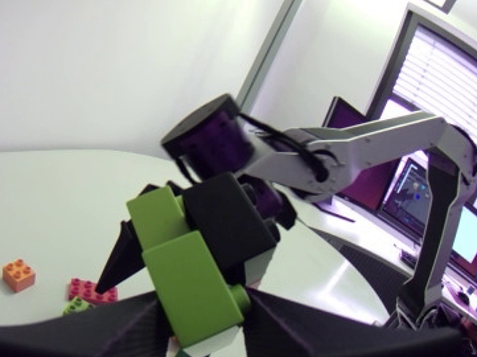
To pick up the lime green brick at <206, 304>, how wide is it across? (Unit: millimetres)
20mm

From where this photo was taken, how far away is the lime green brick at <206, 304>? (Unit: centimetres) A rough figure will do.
8cm

